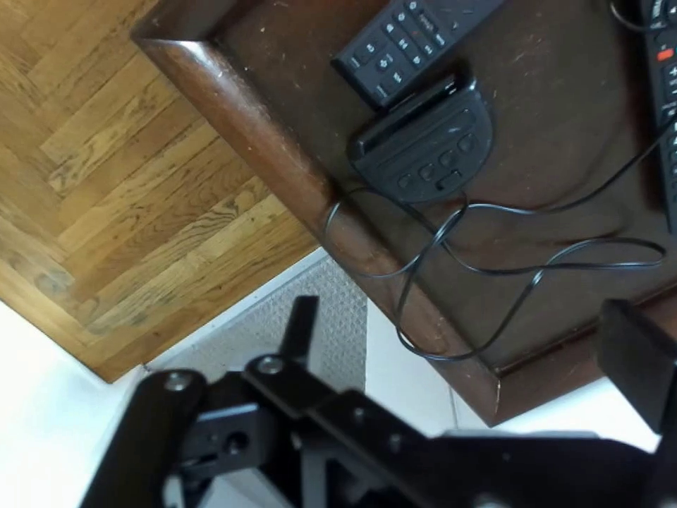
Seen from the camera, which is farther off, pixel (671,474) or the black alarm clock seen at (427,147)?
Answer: the black alarm clock seen at (427,147)
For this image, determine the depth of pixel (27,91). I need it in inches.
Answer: roughly 42.9 in
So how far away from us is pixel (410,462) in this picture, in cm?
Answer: roughly 7.9 cm
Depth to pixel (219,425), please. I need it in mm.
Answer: roughly 111 mm
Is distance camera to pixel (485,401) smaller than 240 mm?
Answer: no
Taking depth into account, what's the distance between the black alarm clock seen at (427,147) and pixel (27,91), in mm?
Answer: roughly 1064 mm
